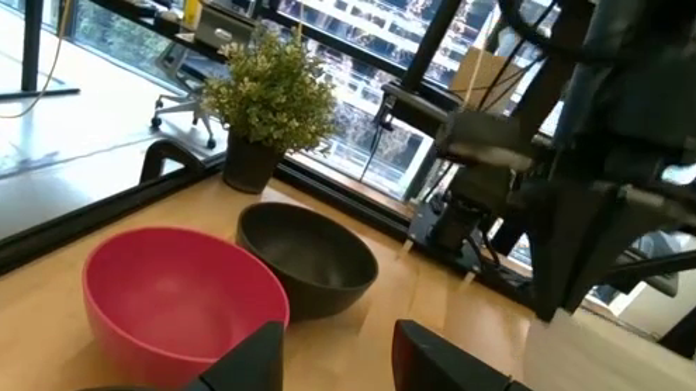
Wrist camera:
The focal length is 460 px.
Input: Does the red bowl at (x=182, y=294) fall inside a 700 millimetres radius around the gripper's fingertips?
Output: yes
Input: Would the fingertips undershoot the level of the black bowl at (x=322, y=262) were the gripper moved 200 millimetres forward along its axis?
Output: yes
Input: The black bowl at (x=322, y=262) is the target. Which way does the red bowl at (x=182, y=294) have to move in the image to reach it, right or left?
Output: right
